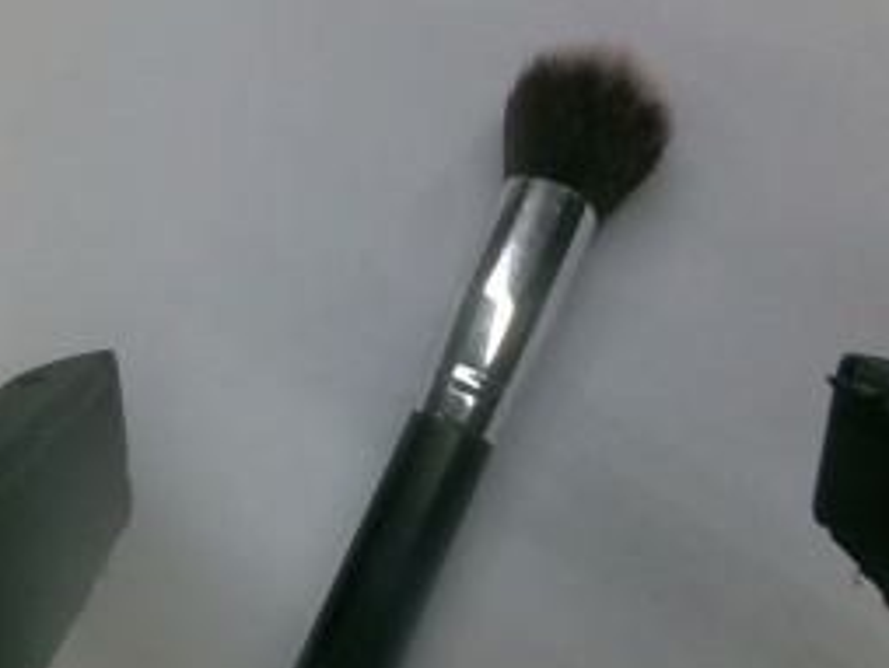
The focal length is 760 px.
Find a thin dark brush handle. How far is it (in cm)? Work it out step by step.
Location: (400, 547)
Edge pixels: (336, 577), (415, 614)
Span in the image = √((415 - 336)² + (614 - 577)²) = 87 px
True span ≈ 1.5 cm
Depth = focal length × true span / span in the image = 760 × 1.5 / 87 = 13.1 cm
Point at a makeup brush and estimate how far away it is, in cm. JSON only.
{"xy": [586, 106], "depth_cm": 14.6}
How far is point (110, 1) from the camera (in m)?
0.198
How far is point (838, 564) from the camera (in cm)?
13.7
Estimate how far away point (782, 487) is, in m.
0.142
